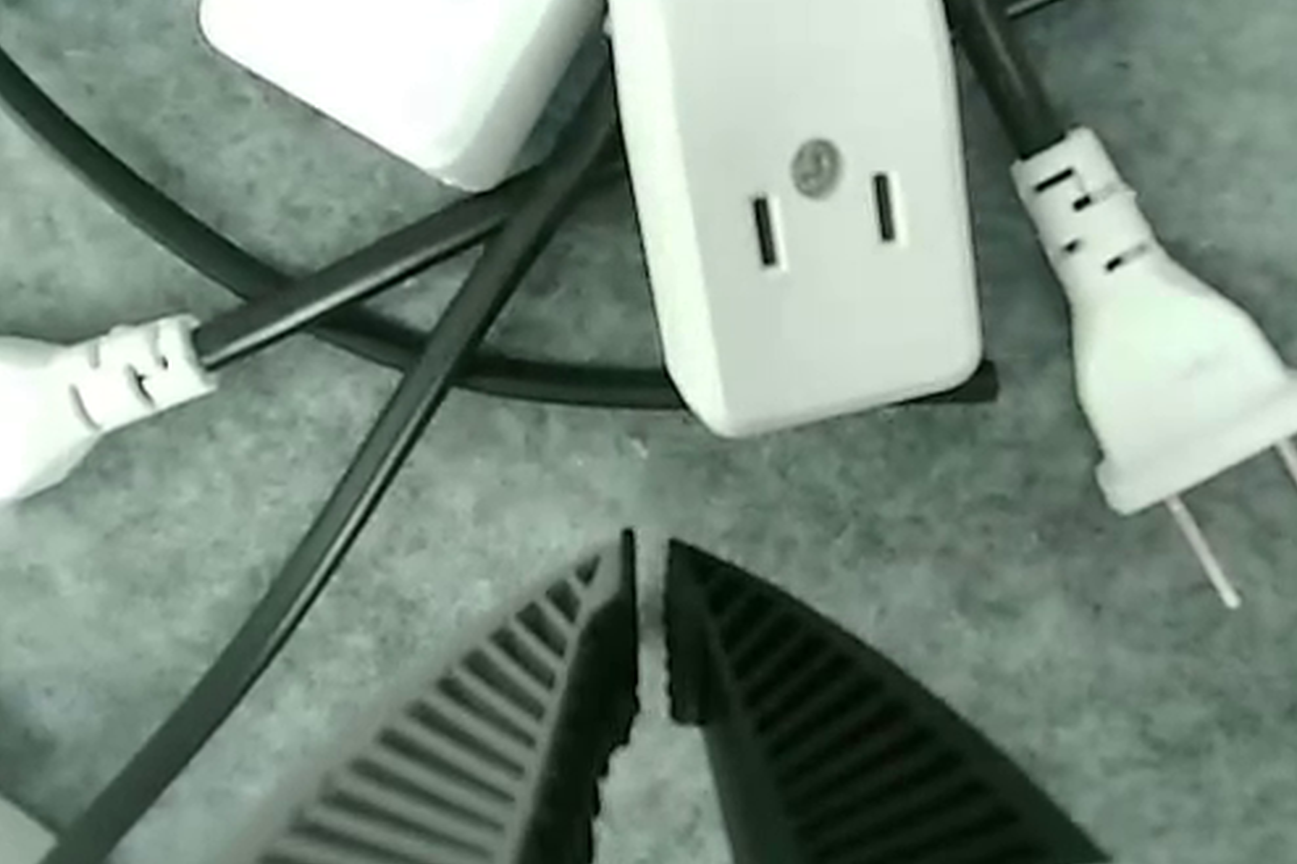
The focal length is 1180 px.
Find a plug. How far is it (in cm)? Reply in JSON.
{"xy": [1188, 392], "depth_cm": 12.3}
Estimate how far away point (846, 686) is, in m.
0.10
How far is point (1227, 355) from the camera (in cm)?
12.2
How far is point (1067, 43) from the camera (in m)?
0.13
